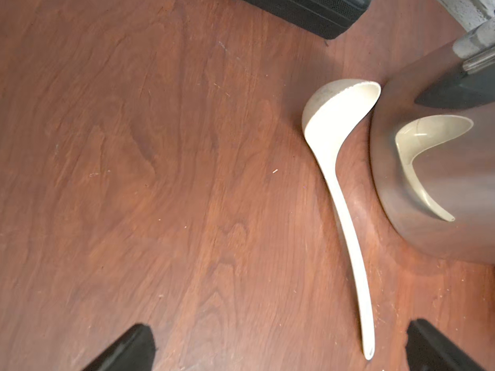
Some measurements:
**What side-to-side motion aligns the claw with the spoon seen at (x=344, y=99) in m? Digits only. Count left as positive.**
-0.053

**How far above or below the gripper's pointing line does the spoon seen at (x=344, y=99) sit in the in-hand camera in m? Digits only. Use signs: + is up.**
+0.042

